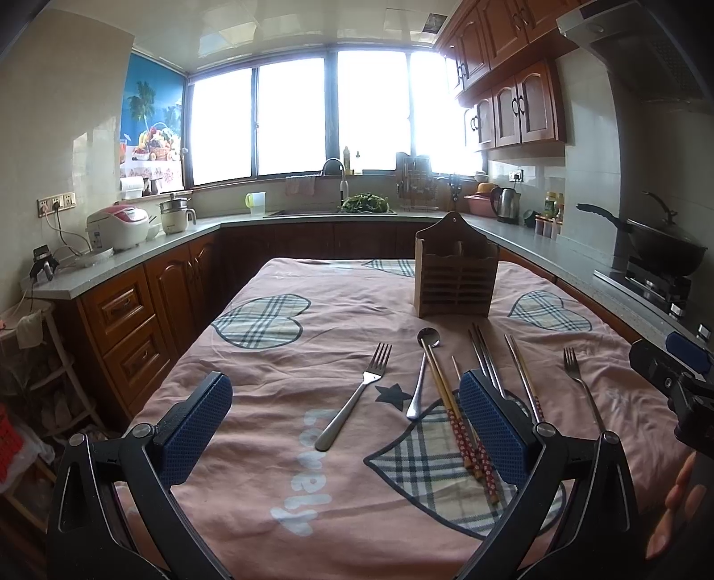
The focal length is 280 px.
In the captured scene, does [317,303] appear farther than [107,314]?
No

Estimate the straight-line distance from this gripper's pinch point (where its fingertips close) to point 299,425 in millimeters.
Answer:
168

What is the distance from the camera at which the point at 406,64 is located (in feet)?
5.567

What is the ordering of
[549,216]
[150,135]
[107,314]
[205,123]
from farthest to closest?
[205,123], [150,135], [549,216], [107,314]

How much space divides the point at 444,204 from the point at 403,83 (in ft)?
3.738

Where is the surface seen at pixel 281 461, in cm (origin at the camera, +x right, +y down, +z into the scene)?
(-5.7, 15.3, 21.3)

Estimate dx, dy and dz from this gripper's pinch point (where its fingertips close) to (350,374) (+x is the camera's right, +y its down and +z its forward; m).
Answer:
(0.009, 0.067, 0.200)

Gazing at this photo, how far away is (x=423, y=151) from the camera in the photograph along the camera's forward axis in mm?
1979

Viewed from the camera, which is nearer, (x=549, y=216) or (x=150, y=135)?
(x=549, y=216)

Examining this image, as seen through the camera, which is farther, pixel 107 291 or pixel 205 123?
pixel 205 123

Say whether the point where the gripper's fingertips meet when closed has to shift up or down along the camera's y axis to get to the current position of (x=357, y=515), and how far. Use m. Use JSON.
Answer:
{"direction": "down", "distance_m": 0.135}

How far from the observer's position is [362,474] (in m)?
0.200

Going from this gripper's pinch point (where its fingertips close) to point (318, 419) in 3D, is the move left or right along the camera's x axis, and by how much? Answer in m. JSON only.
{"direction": "left", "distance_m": 0.026}

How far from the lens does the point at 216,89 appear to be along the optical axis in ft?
5.893

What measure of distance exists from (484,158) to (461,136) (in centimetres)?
32.7

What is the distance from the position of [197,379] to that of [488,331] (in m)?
0.453

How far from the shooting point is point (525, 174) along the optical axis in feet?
4.654

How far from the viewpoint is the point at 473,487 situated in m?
0.173

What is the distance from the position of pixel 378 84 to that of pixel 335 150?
71.0 centimetres

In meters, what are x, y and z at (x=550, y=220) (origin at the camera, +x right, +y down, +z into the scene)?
(0.986, -0.344, 1.008)

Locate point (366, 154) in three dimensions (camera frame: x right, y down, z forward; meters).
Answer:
(0.185, -1.115, 2.017)

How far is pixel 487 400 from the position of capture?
81mm

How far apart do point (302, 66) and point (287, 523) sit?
2.662m

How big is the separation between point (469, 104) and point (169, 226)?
2139 millimetres

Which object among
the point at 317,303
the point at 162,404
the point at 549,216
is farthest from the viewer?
the point at 549,216

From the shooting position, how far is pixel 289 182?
193.4 centimetres

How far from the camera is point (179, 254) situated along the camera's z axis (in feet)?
3.791
